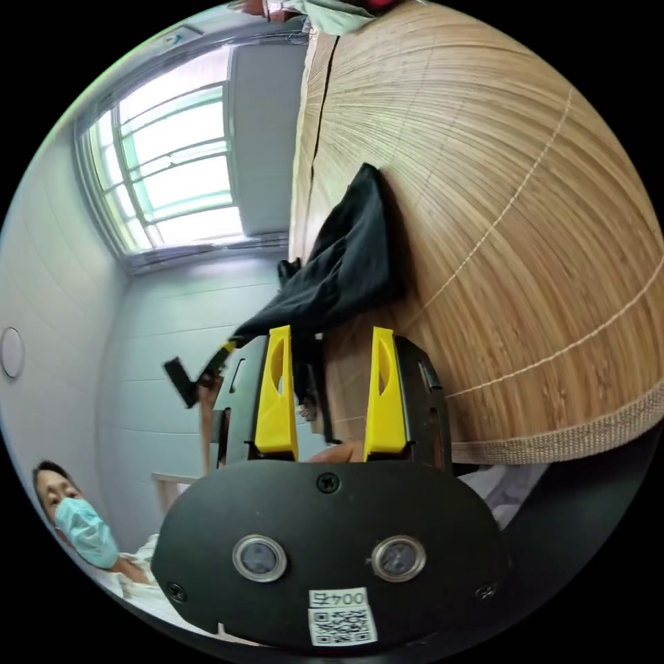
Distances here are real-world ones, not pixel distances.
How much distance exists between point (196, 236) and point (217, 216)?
542 millimetres

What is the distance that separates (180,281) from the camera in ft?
7.51

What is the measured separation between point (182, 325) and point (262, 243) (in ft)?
5.33

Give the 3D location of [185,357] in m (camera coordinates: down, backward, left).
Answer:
(0.273, -1.906, 1.803)

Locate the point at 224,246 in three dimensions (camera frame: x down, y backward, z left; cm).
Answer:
(-134.2, -247.0, 166.9)

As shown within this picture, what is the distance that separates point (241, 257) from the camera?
2629 mm

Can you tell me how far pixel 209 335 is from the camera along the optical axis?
2090mm

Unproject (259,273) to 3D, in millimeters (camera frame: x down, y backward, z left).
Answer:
(-886, -2573, 1075)

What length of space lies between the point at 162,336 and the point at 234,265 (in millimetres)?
1457

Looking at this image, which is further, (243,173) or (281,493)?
(243,173)

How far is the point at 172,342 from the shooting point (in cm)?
193.7

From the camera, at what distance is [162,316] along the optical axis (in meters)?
2.03

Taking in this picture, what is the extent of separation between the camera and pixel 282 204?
2.11m

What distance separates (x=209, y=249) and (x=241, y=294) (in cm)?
102.3

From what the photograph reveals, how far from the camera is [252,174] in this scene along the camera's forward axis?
163.9 centimetres

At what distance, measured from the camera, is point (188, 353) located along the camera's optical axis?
1.94 m

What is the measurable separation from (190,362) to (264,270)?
5.259 ft

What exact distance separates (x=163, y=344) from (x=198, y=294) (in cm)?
84.1

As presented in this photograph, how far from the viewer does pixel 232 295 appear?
2367 mm
